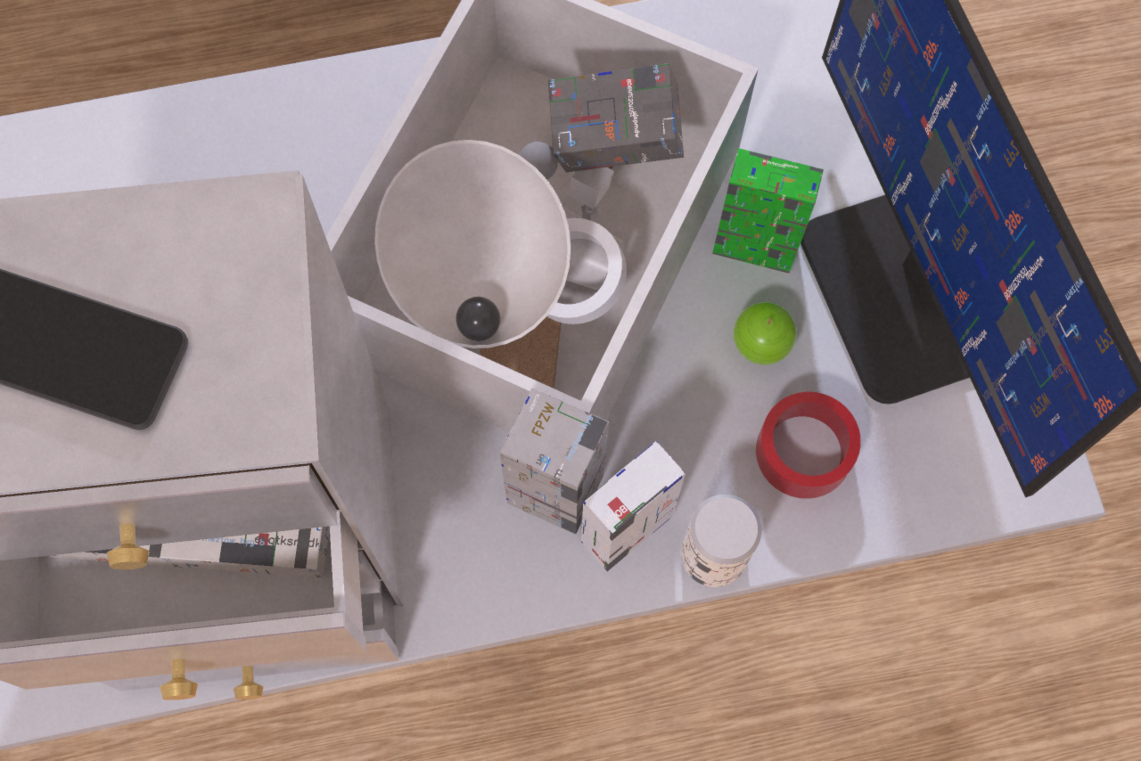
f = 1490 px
How distant is pixel (x=924, y=367) from the box near (x=767, y=210) (m)? Use a full sentence.
From the box near (x=767, y=210) to pixel (x=924, y=367) it is 0.25 m.
am i right that pixel (x=233, y=566) is further from camera than the monitor near (x=964, y=246)
Yes or no?
No
distance camera the box near (x=767, y=210)
(in m) Use a full sentence.
The box near (x=767, y=210) lies at roughly 1.46 m from the camera.
